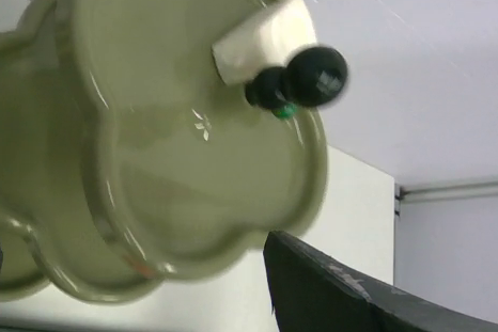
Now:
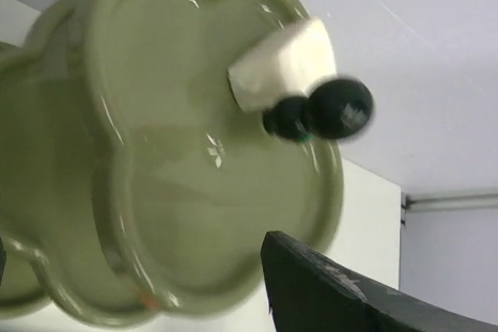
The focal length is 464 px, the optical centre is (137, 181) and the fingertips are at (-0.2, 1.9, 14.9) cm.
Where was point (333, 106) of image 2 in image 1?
[309, 74]
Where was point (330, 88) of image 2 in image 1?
[307, 55]
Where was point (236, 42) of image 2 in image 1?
[220, 20]
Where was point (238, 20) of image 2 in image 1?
out of view
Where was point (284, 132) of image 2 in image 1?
[266, 103]
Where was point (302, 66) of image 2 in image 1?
[283, 40]
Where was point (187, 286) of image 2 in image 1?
[179, 253]
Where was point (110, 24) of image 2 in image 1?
[95, 1]
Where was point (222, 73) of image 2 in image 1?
[207, 50]
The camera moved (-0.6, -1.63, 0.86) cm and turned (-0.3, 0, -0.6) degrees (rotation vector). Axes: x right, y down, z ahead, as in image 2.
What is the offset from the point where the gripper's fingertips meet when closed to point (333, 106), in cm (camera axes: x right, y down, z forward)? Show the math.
Same point in image 1: (309, 74)
Lens distortion: small
Without the rotation = (309, 74) rotated by (0.3, 0, 0.6) degrees = (310, 73)
Disparity in y = 73 - 106 = -33 px
Pixels from centre = 73 - 181 = -108 px
Depth = (focal length · move down - pixels from centre · move ahead) / disparity = (464 · (-1.63) - (-108) · 0.86) / (-33) = (-756.32 - (-92.88)) / (-33) = -663.44 / (-33) = 20.1 cm
Right of the camera = (x - centre x) · depth / focal length = (333 - 137) · 20.1 / 464 = 8.5 cm
Down from the camera = (y - centre y) · depth / focal length = (106 - 181) · 20.1 / 464 = -3.2 cm
Offset = (right, down, depth) - fingertips = (8.5, -3.2, 20.1) - (-0.2, 1.9, 14.9) = (8.7, -5.1, 5.2) cm
If I closed now, would that point be between the fingertips? no
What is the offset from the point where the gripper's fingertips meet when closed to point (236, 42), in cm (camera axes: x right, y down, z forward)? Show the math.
Same point in image 1: (220, 20)
Lens distortion: small
Without the rotation = (220, 20) rotated by (0.3, 0, 0.6) degrees = (222, 18)
Disparity in y = 18 - 42 = -24 px
Pixels from centre = 18 - 181 = -163 px
Depth = (focal length · move down - pixels from centre · move ahead) / disparity = (464 · (-1.63) - (-163) · 0.86) / (-24) = (-756.32 - (-140.18)) / (-24) = -616.14 / (-24) = 25.7 cm
Right of the camera = (x - centre x) · depth / focal length = (236 - 137) · 25.7 / 464 = 5.5 cm
Down from the camera = (y - centre y) · depth / focal length = (42 - 181) · 25.7 / 464 = -7.7 cm
Offset = (right, down, depth) - fingertips = (5.5, -7.7, 25.7) - (-0.2, 1.9, 14.9) = (5.7, -9.6, 10.8) cm
If I closed now, would that point be between the fingertips? no
